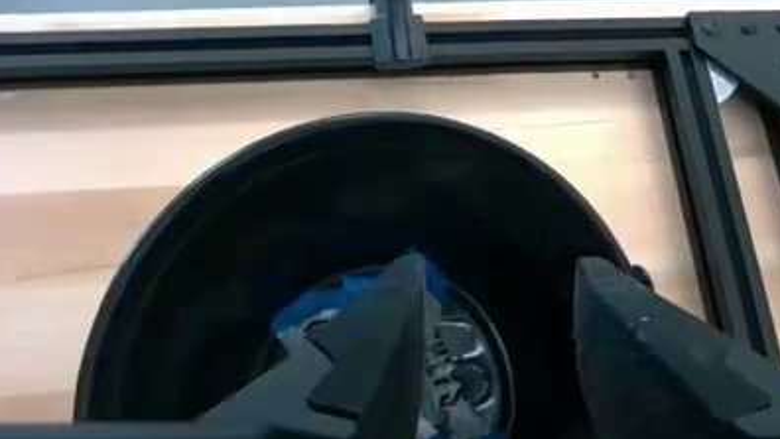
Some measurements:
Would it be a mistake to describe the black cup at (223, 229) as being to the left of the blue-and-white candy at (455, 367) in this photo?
No

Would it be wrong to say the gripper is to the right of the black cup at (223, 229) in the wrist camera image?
No

